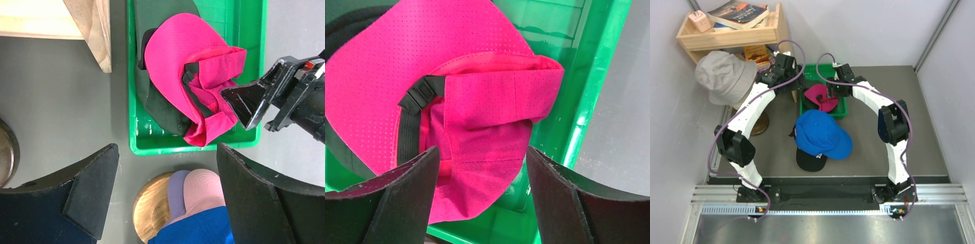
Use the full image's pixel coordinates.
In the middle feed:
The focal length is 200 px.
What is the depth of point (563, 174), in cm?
9.3
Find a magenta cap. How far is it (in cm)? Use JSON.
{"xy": [477, 117], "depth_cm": 17.8}
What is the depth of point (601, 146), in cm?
20.5
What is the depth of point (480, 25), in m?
0.175
